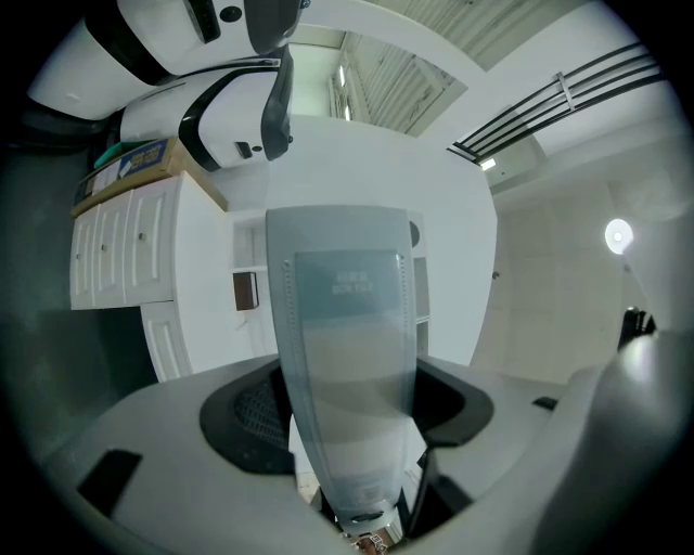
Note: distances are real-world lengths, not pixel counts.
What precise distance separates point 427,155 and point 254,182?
165.7 cm

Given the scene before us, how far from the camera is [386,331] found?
0.080 meters

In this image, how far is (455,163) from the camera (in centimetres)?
154.6

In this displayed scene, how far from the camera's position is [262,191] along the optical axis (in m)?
0.917

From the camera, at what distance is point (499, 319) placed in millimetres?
2141

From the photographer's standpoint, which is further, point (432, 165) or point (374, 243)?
point (432, 165)

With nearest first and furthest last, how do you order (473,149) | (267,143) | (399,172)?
(267,143)
(399,172)
(473,149)

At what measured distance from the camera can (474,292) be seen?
1535 mm

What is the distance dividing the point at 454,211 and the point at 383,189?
864 millimetres

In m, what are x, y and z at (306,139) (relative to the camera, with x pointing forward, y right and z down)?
(1.020, -0.321, -1.056)

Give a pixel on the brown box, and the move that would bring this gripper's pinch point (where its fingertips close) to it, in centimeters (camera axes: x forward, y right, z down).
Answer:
(246,292), offset (65.3, -53.0, 2.6)

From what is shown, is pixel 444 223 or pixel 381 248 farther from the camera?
pixel 444 223

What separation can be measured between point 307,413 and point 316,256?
8.5 centimetres

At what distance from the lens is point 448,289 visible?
4.509ft

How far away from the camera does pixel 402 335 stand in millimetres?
82

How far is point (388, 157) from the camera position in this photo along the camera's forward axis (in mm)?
1227

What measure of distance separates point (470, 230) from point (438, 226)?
0.546 meters

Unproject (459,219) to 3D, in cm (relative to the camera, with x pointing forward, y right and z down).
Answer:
(147.1, 115.8, -59.9)
